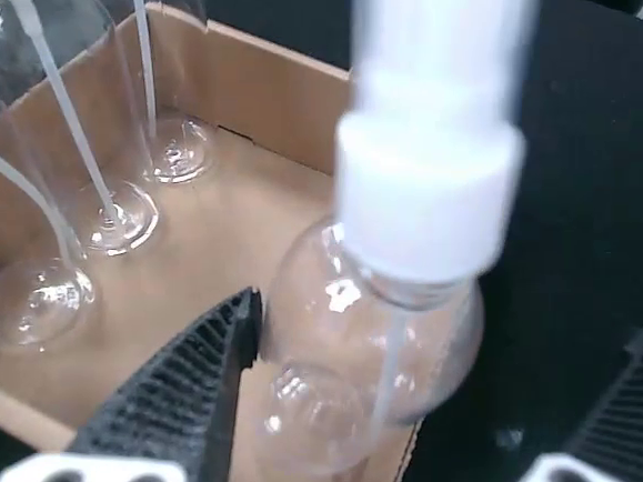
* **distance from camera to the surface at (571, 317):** 19.2 cm
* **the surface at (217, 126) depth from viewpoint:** 23.9 cm
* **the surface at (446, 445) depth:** 16.3 cm
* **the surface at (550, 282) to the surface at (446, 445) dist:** 7.9 cm
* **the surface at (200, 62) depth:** 21.5 cm
